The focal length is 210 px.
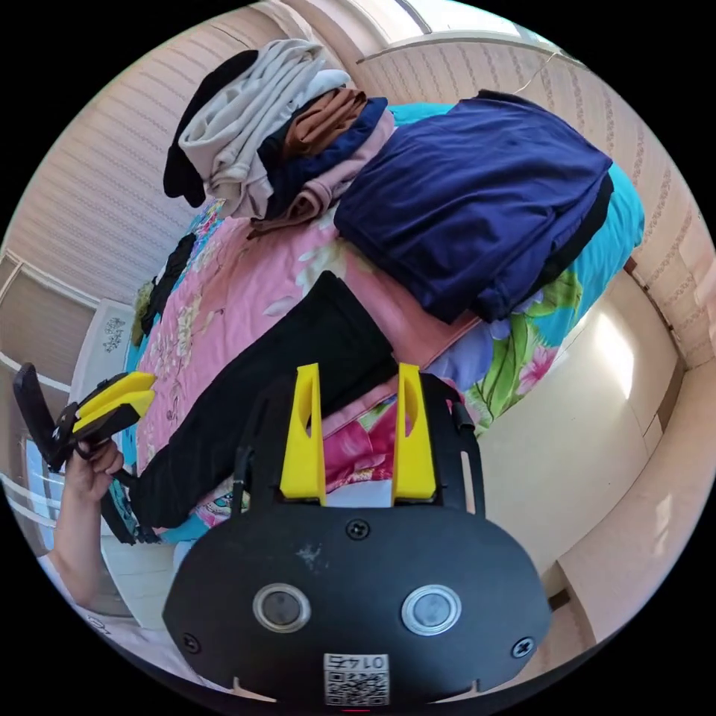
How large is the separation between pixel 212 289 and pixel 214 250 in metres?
0.219

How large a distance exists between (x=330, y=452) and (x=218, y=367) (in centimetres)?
27.2

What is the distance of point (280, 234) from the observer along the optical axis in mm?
378

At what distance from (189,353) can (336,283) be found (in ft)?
1.496

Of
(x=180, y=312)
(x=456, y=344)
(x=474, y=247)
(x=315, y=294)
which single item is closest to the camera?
(x=474, y=247)

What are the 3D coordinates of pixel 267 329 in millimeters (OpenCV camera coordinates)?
(-140, -55, 301)

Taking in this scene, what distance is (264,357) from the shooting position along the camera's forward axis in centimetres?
27.1

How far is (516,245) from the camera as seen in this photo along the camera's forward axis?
119mm

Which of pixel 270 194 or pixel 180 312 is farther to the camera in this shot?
pixel 180 312

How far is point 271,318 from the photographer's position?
30.4 centimetres

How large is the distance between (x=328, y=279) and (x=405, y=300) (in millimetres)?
96

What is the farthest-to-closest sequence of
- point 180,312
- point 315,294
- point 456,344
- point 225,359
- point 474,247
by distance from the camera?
point 180,312, point 225,359, point 315,294, point 456,344, point 474,247

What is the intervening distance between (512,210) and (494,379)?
0.164 meters

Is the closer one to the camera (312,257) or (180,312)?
(312,257)

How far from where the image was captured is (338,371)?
221mm

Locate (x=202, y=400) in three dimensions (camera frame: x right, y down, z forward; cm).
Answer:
(-28.3, 6.3, 31.4)

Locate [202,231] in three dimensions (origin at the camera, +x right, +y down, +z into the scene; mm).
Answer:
(-902, -772, 857)

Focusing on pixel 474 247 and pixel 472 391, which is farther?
pixel 472 391

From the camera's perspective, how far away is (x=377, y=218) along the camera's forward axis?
0.199 metres

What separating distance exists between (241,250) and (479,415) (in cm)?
62.0

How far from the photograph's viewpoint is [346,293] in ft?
0.748

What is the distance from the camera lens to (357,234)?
0.721 ft

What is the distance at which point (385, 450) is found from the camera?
0.738 ft
